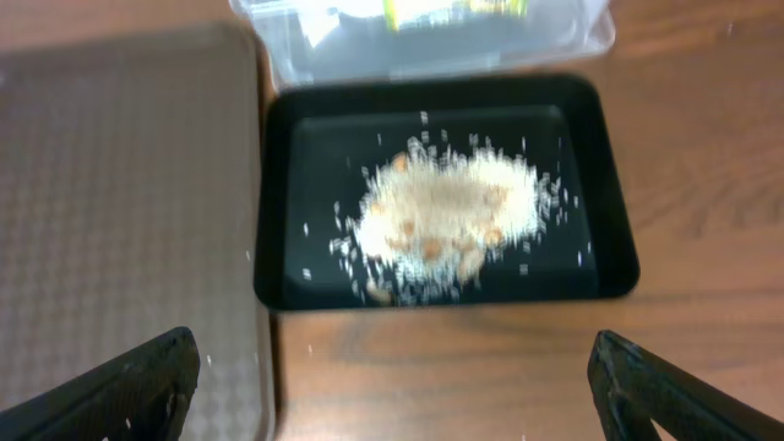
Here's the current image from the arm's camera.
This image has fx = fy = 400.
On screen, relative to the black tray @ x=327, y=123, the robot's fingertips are lower.
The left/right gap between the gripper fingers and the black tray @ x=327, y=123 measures 57mm to the left.
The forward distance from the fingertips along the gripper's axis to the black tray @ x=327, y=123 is 293mm.
